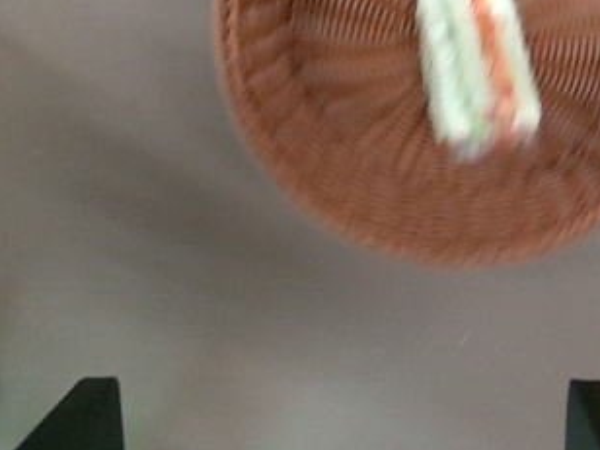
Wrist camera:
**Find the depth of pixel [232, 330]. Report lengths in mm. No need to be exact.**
630 mm.

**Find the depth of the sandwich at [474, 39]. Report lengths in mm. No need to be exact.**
390 mm.

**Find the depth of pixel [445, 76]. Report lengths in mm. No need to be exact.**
386 mm.

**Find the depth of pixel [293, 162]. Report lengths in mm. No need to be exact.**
497 mm.

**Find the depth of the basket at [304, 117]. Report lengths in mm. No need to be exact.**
507 mm.

